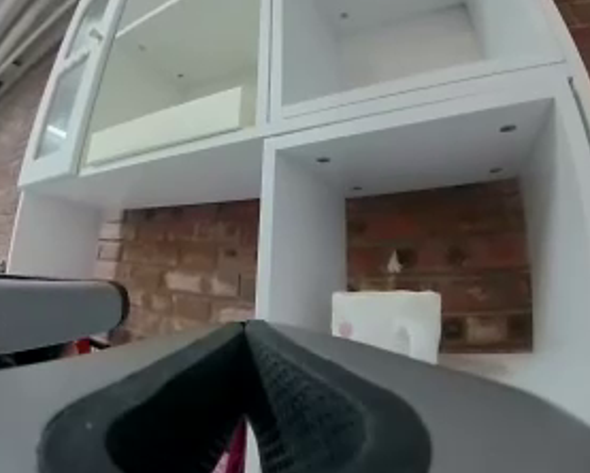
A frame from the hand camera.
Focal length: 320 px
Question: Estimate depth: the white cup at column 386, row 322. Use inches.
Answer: about 11.2in

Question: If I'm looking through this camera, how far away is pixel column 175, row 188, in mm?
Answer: about 563mm

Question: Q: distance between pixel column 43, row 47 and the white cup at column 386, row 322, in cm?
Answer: about 272.9cm

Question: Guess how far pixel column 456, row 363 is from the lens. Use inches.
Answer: about 16.2in

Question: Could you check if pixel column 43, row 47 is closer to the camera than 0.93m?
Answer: no

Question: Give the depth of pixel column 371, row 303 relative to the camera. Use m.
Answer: about 0.289m

